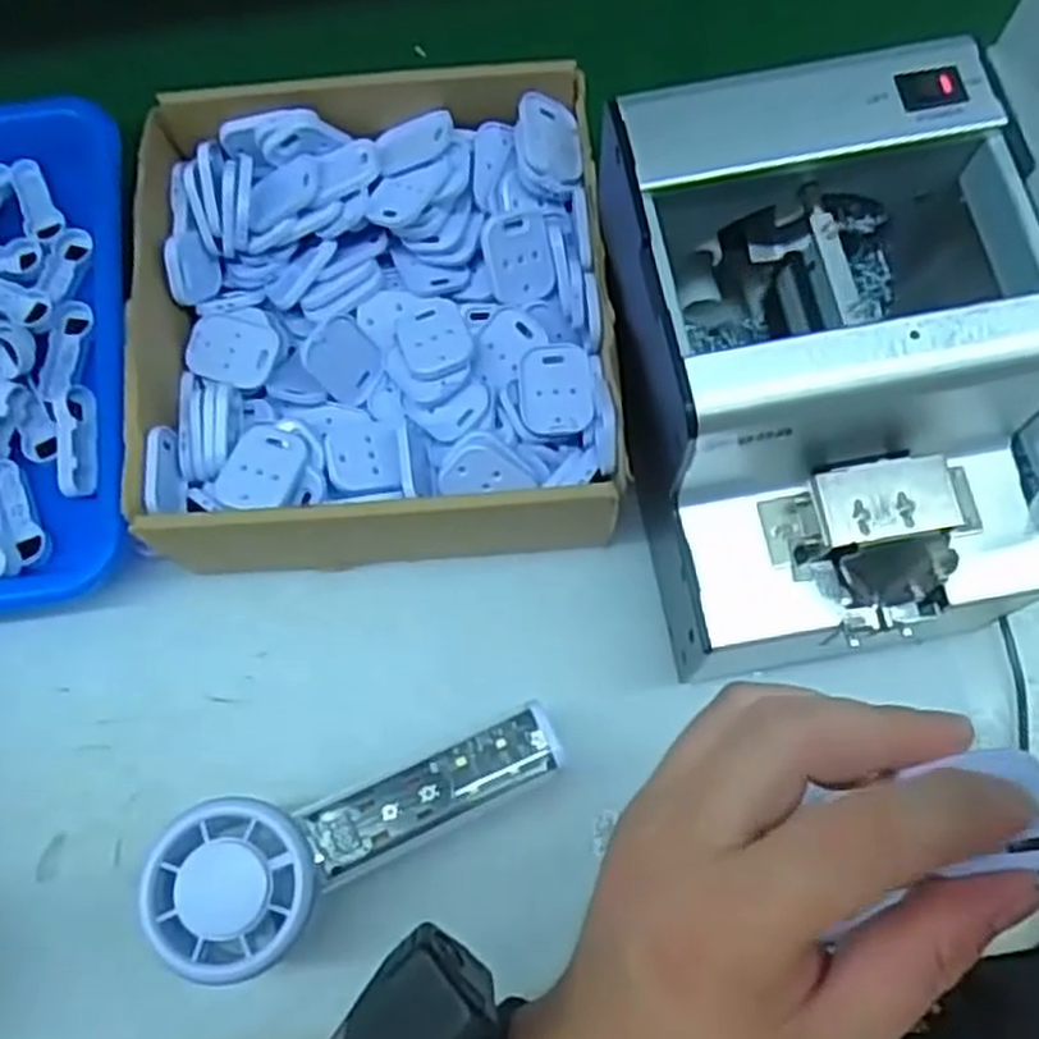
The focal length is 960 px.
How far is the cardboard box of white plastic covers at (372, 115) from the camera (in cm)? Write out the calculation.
Edge pixels: (365, 74), (365, 565)
Physical size: about 20.8 cm
Size in the image = 565 - 74 = 491 px
Distance from the camera = focal length * physical size / size in the image = 960 * 20.8 / 491 = 40.7 cm
